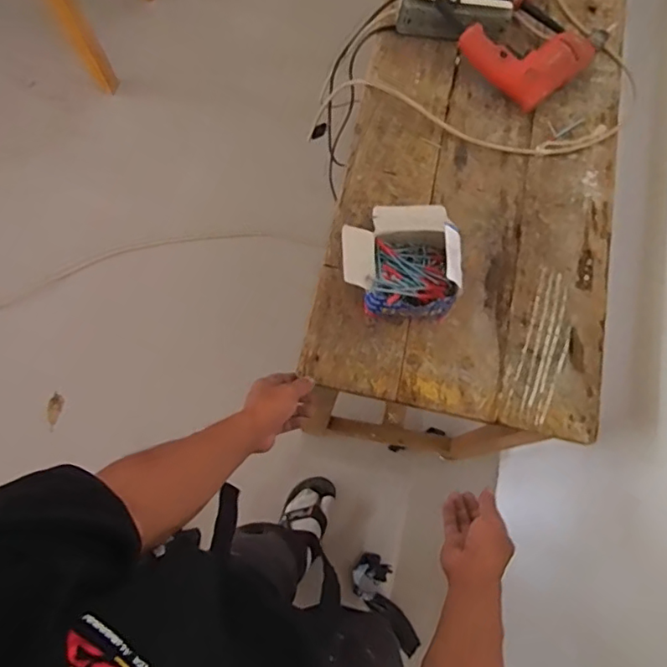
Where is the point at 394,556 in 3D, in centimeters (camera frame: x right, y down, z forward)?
(28.8, 105.8, 257.4)

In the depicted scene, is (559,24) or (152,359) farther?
(152,359)

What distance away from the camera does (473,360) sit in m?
0.799

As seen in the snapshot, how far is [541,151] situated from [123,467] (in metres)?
0.798

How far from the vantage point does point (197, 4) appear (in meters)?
1.906

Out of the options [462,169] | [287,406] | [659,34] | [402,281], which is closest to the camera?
[287,406]

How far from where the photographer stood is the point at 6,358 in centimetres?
142.1

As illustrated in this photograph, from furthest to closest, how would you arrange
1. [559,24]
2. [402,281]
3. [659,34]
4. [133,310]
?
1. [133,310]
2. [659,34]
3. [559,24]
4. [402,281]

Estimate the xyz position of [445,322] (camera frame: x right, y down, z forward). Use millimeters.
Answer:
(167, -17, 812)

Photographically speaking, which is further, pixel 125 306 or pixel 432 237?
pixel 125 306

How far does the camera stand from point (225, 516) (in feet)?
2.439

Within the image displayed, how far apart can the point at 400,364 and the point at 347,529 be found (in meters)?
1.568

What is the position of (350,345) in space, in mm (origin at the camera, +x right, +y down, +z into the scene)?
(25, 18, 793)

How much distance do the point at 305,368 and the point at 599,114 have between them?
675mm

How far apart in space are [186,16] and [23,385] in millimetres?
1356

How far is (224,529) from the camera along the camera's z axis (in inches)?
27.18

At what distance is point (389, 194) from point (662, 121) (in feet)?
1.922

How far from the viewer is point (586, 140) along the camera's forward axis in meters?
0.915

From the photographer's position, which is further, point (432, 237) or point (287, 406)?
point (432, 237)

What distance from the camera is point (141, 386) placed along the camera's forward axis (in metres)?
1.463

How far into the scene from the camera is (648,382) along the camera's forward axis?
34.70 inches

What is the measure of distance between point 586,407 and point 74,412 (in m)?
1.250

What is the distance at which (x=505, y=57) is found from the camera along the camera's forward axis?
89.4 cm
